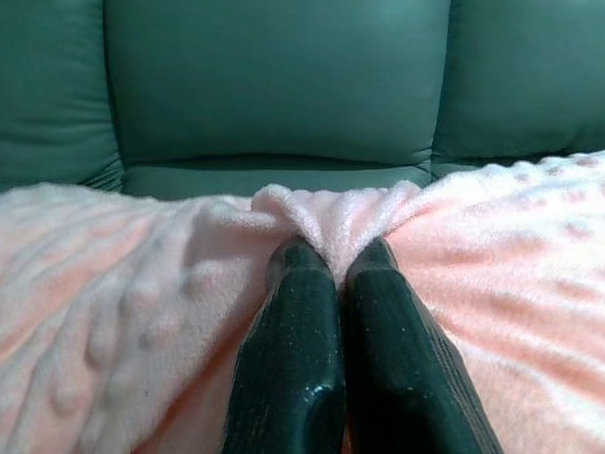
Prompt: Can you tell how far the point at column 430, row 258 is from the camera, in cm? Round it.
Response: About 11 centimeters from the camera.

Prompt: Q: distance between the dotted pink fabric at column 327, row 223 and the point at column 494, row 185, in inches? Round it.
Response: About 3 inches apart.

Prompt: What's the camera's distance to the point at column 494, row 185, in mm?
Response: The point at column 494, row 185 sits about 149 millimeters away.

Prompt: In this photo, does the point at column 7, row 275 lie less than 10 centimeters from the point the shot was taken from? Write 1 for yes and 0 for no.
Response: 0

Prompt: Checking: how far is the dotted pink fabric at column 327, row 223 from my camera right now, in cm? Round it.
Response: The camera is 10 centimeters from the dotted pink fabric at column 327, row 223.

